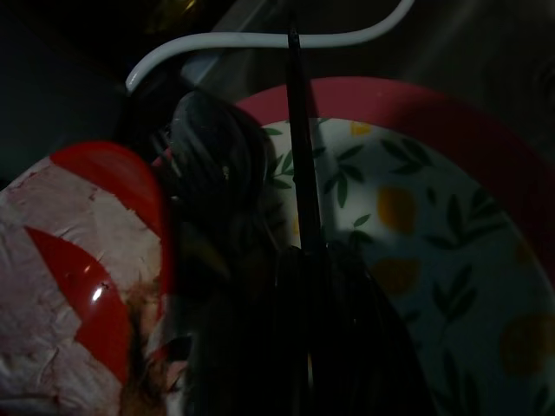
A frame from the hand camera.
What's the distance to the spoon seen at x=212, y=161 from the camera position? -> Maybe 6.0 inches.
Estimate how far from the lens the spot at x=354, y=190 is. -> Roughly 5.3 inches from the viewpoint.
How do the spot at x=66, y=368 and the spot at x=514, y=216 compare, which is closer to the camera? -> I'd say the spot at x=514, y=216.
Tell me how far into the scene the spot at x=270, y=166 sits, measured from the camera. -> 6.3 inches or so.
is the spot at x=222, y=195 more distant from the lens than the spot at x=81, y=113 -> No.
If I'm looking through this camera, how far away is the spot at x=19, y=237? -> About 5.9 inches.
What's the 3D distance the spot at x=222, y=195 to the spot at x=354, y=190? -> Just about 2.1 inches.
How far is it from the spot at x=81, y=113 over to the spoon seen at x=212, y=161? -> ~5.7 inches
